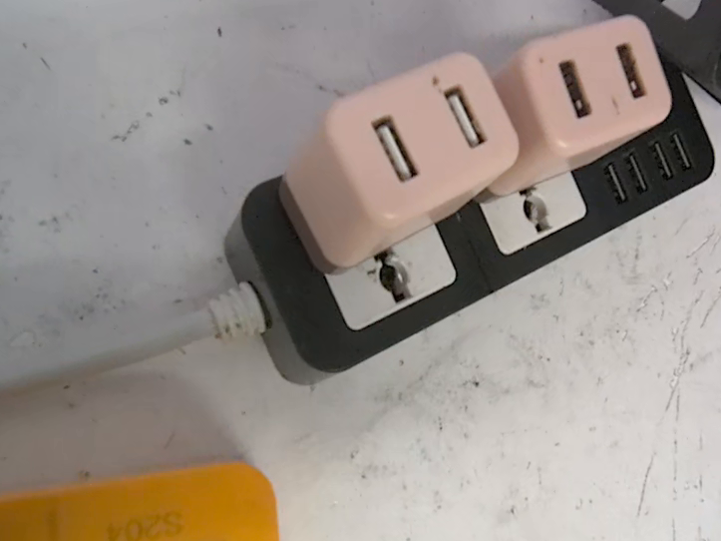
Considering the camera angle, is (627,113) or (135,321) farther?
(135,321)

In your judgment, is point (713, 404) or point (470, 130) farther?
point (713, 404)

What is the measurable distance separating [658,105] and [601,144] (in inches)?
0.77

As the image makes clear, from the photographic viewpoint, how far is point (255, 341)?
0.198 meters

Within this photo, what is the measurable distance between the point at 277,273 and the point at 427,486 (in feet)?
0.259

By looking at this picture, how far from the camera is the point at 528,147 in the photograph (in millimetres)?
156

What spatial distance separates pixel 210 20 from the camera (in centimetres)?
21.4

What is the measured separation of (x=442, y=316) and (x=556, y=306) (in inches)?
2.54

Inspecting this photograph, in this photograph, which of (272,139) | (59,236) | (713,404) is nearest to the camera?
(59,236)

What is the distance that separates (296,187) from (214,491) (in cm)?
6.7

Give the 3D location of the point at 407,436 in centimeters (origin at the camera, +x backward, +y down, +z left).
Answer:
(-20.4, 4.8, -1.5)

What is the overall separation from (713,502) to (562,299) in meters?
0.093

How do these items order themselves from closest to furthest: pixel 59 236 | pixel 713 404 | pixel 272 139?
pixel 59 236 → pixel 272 139 → pixel 713 404

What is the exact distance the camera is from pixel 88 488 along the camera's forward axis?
0.497ft

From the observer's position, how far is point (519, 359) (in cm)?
21.9

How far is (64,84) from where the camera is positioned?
199 mm

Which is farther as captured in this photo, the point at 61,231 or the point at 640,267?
the point at 640,267

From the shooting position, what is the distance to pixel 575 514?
0.213 meters

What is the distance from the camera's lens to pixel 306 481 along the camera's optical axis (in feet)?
0.634

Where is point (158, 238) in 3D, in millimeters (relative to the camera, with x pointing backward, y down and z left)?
(-197, -8, 54)

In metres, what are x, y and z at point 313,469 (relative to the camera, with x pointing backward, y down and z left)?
(-0.195, 0.054, 0.012)

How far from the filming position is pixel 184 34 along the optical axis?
211 millimetres

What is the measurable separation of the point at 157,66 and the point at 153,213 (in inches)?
1.58
